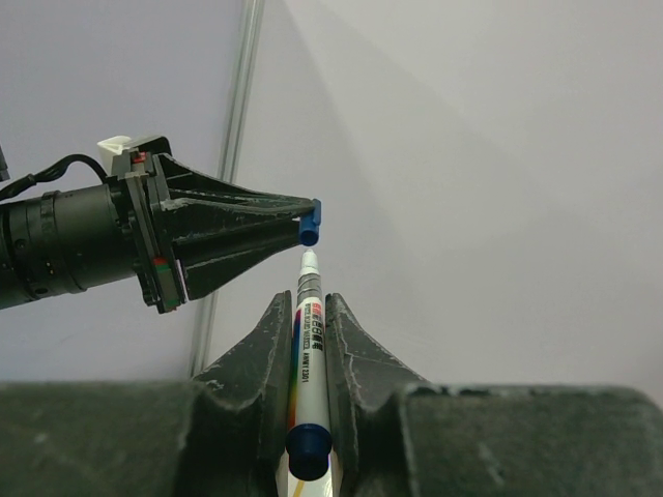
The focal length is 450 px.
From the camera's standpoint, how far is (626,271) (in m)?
0.65

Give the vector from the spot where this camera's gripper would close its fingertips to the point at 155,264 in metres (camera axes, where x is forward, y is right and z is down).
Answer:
(0.081, -0.084, -0.009)

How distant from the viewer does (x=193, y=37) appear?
0.82 m

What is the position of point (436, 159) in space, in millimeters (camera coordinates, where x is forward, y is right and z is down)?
(772, 179, -151)

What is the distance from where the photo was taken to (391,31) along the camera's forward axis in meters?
0.80

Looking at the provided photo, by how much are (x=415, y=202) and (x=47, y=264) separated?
64.1cm

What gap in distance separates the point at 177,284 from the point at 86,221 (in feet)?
0.19

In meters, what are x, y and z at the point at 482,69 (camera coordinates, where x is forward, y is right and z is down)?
(0.730, 0.243, -0.288)

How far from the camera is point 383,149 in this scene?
815 millimetres

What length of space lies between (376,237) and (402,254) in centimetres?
5.8

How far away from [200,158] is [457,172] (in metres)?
0.50

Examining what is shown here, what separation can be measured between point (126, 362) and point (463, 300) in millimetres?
647

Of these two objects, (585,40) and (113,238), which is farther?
(585,40)

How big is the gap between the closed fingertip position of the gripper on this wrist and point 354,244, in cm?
70.0

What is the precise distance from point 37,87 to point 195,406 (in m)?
0.73

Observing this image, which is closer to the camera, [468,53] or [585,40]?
[585,40]

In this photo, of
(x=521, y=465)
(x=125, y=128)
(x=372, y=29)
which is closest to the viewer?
(x=521, y=465)

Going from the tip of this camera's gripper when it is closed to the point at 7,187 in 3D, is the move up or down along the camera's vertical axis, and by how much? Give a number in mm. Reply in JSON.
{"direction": "up", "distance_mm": 51}

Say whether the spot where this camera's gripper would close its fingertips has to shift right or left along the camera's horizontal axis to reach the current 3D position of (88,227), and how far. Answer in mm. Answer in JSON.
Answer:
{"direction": "left", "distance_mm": 122}

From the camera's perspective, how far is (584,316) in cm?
67.9

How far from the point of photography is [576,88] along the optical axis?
26.35 inches

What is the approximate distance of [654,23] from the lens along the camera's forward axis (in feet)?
2.04

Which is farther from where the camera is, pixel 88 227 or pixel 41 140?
pixel 41 140

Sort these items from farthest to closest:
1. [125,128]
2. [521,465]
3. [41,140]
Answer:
[125,128], [41,140], [521,465]

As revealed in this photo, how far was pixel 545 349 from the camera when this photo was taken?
2.311 ft

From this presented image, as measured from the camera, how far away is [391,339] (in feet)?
2.69

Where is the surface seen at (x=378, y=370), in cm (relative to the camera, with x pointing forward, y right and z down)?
(8.4, 0.9, 2.3)
